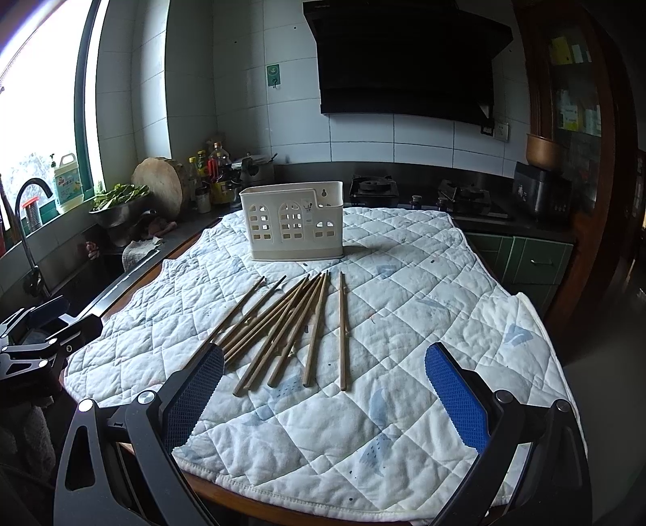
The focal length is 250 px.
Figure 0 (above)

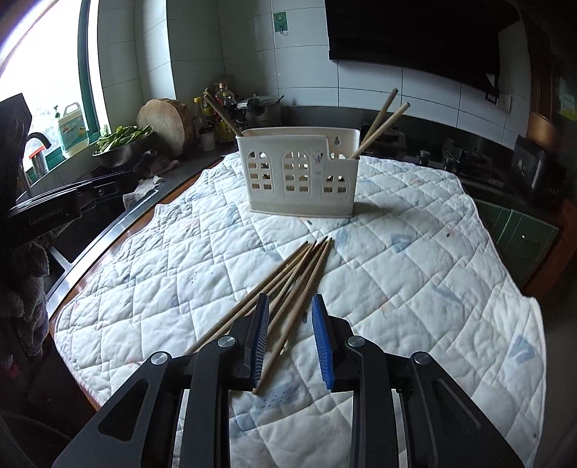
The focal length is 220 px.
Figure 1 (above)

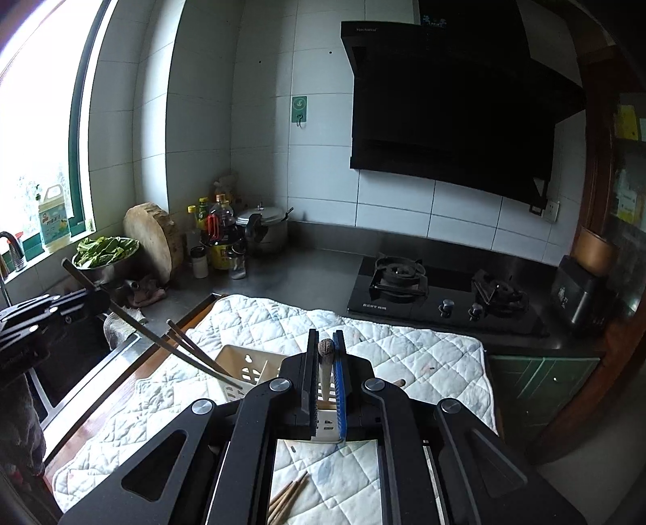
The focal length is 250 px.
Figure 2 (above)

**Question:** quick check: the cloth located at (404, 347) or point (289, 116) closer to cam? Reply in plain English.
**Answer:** The closer one is the cloth located at (404, 347).

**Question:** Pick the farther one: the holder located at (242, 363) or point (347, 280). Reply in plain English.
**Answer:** My answer is point (347, 280).

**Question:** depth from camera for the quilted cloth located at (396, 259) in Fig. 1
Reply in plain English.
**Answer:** About 29.0 cm.

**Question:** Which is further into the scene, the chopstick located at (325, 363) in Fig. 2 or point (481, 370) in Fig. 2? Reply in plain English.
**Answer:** Point (481, 370) in Fig. 2 is more distant.

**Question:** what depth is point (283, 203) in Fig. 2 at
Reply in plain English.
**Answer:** Point (283, 203) in Fig. 2 sits about 114.5 cm away.

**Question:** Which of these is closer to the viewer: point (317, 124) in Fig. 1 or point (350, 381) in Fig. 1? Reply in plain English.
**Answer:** Point (350, 381) in Fig. 1 is in front.

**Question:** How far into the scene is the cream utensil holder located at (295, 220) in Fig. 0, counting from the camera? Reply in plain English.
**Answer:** 45.1 cm.

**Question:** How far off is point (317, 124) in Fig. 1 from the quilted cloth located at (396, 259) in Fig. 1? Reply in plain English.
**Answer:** My estimate is 100.4 cm.

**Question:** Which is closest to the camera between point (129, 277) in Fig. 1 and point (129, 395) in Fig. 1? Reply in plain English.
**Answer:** Point (129, 395) in Fig. 1.

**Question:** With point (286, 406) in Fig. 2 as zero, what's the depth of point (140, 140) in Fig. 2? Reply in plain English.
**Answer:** Point (140, 140) in Fig. 2 is 64.2 cm farther back.

